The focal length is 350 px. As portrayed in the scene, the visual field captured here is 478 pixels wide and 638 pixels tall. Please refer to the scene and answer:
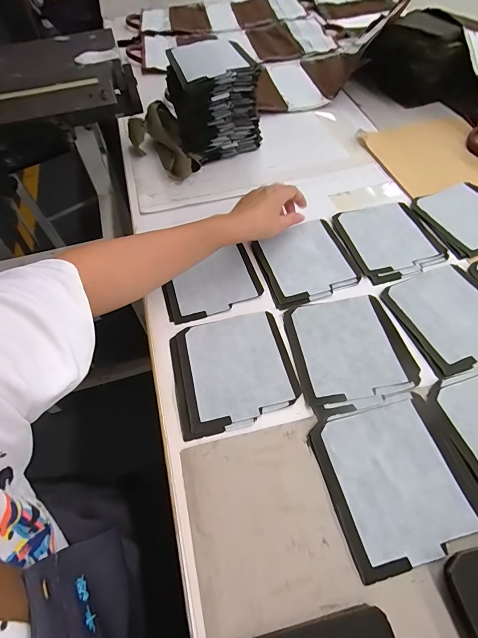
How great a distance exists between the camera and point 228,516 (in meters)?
0.325

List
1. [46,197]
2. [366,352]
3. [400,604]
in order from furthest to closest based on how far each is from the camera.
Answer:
[46,197]
[366,352]
[400,604]

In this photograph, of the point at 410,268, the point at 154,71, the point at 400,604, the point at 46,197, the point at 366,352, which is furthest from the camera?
the point at 46,197

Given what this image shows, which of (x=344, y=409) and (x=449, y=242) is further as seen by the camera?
(x=449, y=242)

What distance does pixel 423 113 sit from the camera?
0.723m

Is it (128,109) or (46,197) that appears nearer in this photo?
(128,109)

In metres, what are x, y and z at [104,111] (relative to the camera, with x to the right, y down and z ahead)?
(-0.229, -0.354, 0.590)

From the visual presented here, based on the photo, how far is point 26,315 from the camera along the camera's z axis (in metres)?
0.284

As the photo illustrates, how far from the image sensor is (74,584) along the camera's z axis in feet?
0.876

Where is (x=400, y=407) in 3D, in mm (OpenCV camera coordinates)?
(173, 94, 371)

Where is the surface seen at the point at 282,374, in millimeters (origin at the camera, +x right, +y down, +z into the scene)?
(51, 65, 402)

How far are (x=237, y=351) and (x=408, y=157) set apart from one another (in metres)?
0.508

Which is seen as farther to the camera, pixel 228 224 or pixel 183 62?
pixel 183 62

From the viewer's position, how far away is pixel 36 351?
0.885ft

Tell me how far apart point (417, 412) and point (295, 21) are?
3.969ft

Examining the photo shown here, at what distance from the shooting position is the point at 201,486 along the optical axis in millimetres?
340

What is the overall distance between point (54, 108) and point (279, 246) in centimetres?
44.4

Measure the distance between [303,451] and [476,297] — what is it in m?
0.309

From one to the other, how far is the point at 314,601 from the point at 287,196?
45.3cm

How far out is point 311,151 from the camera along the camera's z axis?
0.669 metres

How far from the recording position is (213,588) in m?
0.293

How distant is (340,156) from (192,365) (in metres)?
0.508

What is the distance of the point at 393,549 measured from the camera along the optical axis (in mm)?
301
